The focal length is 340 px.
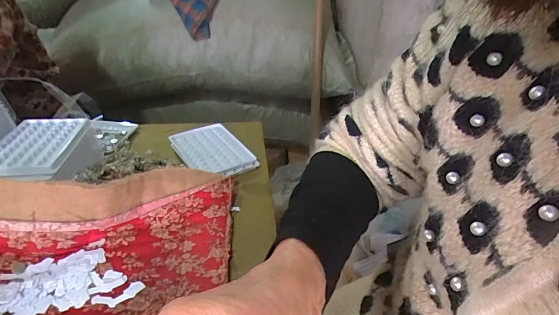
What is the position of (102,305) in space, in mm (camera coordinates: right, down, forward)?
(-162, 135, 307)

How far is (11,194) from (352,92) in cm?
111.2

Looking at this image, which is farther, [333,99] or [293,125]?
[293,125]

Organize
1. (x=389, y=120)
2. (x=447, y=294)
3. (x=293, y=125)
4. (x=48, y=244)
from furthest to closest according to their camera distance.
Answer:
(x=293, y=125)
(x=48, y=244)
(x=389, y=120)
(x=447, y=294)

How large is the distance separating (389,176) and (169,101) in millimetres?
1134

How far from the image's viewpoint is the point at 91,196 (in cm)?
33.6

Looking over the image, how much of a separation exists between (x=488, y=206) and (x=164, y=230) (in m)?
0.323

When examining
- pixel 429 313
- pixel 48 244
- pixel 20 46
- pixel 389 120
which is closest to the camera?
pixel 429 313

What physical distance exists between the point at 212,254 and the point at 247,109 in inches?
45.09

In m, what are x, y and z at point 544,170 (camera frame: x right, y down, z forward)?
(0.132, 0.006, 0.168)

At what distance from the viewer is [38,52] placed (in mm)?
711

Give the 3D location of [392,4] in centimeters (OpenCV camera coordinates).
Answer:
(40.7, -55.2, 121.2)

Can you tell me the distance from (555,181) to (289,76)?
3.884ft

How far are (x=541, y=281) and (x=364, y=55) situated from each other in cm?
128.7

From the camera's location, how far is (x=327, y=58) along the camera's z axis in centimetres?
134.4

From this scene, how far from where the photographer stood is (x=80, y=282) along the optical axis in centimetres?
32.3

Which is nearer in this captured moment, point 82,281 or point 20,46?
point 82,281

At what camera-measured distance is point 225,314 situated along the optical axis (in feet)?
0.533

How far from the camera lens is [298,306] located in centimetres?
17.7

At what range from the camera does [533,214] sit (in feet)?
0.544

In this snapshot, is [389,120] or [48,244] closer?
[389,120]

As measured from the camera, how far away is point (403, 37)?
1230 mm

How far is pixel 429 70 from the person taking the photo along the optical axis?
0.257m
